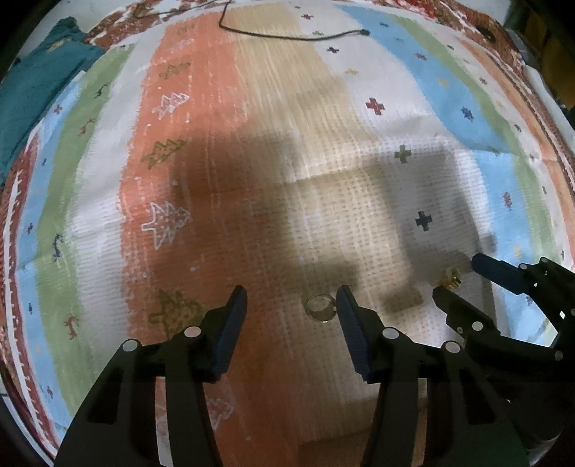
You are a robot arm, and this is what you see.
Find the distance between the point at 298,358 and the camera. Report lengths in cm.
12 centimeters, roughly.
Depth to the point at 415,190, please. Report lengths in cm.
I'd say 15 centimeters.
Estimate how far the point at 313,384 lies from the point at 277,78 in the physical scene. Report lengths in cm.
I get 25 centimeters.
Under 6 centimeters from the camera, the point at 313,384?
No
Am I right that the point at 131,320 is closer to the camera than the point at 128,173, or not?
Yes
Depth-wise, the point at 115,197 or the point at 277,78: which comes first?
the point at 115,197
